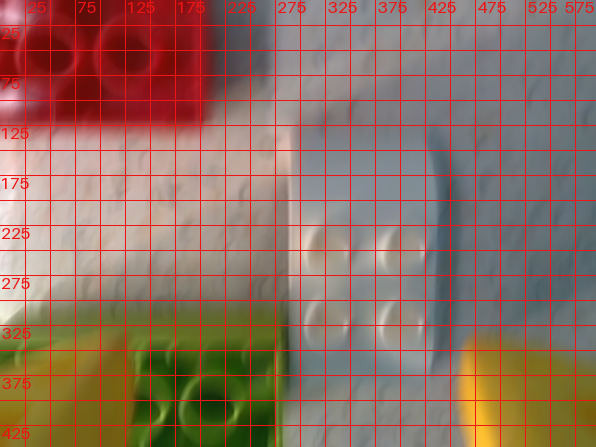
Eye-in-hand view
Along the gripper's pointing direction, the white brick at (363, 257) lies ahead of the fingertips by 32mm.
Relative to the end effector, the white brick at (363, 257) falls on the right.
